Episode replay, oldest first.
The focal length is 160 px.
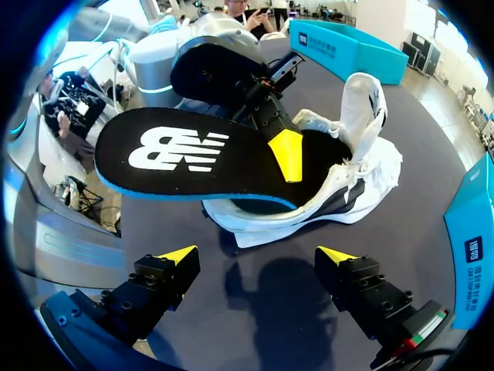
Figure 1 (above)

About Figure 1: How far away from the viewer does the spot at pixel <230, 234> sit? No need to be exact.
22 cm
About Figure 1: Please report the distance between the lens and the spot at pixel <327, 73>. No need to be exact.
36 cm
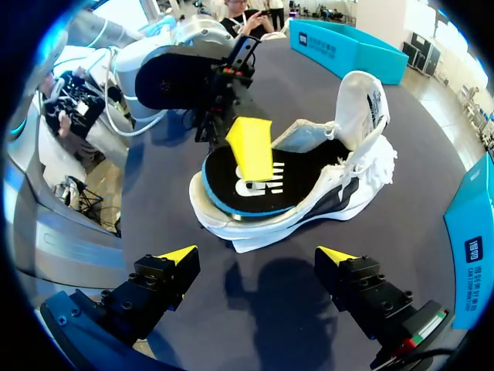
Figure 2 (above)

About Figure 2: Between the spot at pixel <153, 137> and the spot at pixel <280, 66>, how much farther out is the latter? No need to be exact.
6 cm
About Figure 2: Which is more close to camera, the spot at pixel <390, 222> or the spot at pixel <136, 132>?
The spot at pixel <390, 222>
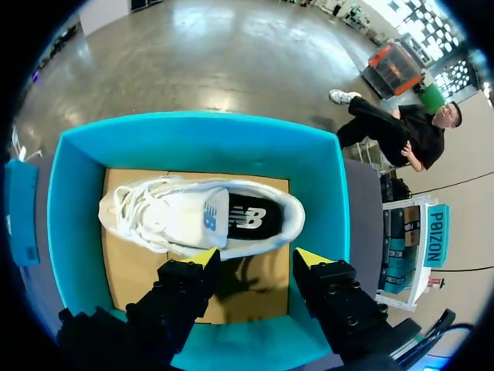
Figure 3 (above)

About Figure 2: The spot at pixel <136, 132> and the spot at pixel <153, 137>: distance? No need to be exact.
11 cm
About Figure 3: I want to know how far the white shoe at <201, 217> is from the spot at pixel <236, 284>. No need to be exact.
16 cm
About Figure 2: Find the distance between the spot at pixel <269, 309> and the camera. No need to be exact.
17 cm
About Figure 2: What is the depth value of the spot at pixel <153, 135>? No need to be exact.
34 cm
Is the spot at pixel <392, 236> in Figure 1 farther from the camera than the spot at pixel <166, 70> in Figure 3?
No
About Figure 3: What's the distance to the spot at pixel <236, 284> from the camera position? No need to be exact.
24 cm
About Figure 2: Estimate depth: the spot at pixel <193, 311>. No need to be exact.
18 cm
